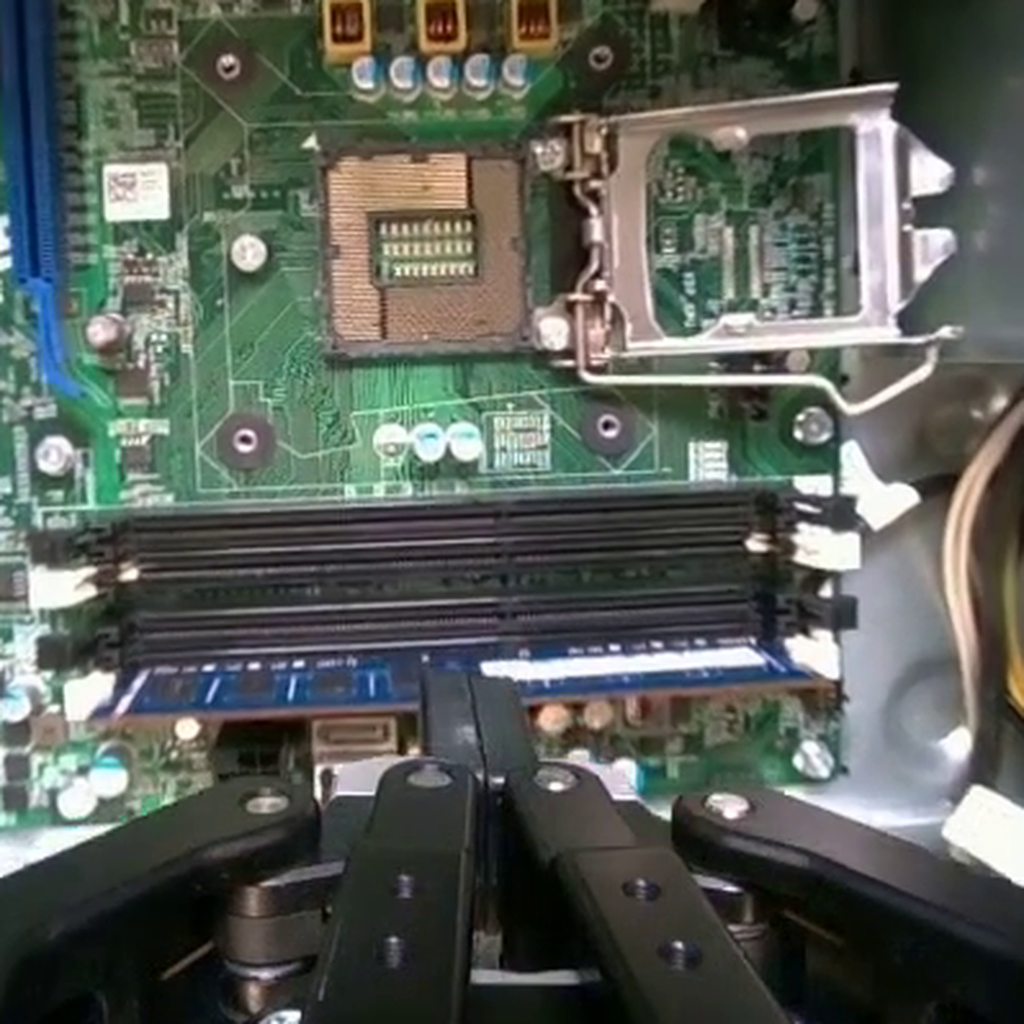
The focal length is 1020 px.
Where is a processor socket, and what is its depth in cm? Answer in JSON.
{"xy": [407, 245], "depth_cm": 20.5}
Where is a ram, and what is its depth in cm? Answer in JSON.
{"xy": [343, 683], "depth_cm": 19.6}
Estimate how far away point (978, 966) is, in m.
0.084
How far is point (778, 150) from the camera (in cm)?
20.6
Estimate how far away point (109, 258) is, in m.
0.204
